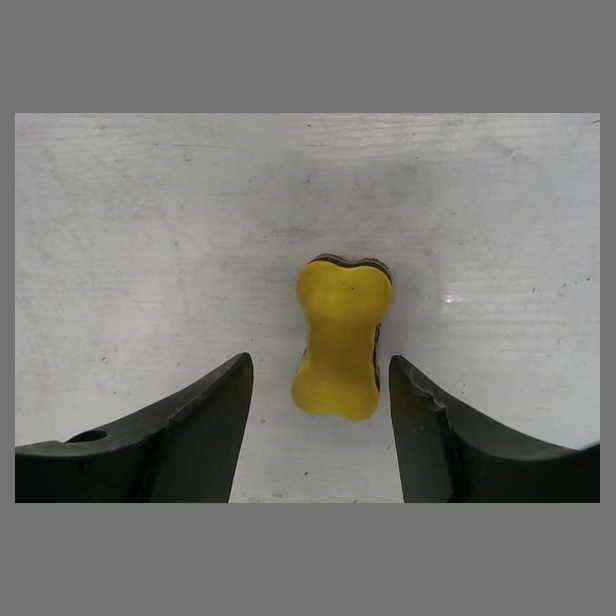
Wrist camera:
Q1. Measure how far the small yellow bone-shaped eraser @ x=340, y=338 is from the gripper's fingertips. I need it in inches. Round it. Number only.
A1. 1

